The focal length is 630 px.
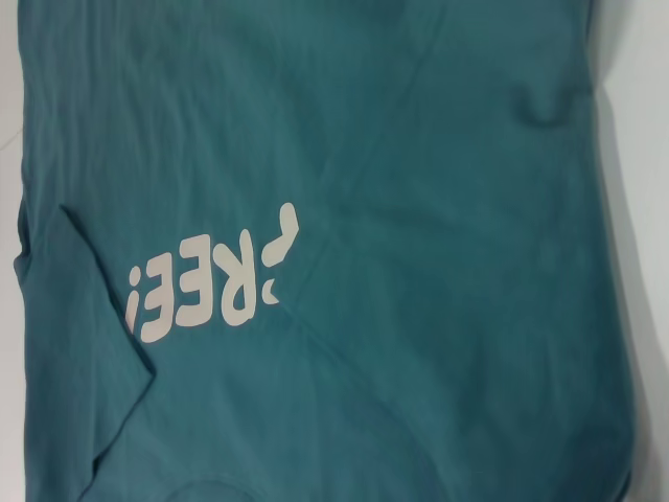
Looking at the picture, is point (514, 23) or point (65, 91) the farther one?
point (65, 91)

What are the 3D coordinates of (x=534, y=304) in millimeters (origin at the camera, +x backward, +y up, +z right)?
(-229, -19, 70)

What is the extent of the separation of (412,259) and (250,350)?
4.61 inches

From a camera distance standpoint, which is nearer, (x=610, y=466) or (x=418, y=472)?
(x=610, y=466)

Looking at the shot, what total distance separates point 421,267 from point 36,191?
418 millimetres

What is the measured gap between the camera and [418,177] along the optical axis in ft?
0.884

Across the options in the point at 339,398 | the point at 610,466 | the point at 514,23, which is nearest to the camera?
the point at 610,466

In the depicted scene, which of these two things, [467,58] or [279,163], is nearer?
[467,58]

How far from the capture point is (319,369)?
30.2 centimetres

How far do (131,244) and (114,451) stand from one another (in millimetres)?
139

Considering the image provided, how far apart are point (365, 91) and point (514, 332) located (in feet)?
0.436

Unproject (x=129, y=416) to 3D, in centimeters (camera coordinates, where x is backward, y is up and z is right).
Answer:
(-41.8, -10.7, -13.9)

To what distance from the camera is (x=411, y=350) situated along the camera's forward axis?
265mm

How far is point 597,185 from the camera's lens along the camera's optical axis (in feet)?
0.716

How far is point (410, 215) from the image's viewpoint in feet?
0.887

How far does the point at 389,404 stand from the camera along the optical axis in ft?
0.888

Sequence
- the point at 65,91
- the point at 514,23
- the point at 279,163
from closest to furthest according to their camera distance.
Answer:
the point at 514,23, the point at 279,163, the point at 65,91

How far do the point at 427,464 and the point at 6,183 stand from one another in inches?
20.14

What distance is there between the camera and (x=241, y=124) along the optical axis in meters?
0.360

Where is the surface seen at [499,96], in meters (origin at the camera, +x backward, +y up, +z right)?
(-0.244, 0.060, 0.061)

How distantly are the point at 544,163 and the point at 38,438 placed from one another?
43.9 cm

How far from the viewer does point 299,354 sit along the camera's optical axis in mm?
312

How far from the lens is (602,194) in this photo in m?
0.220
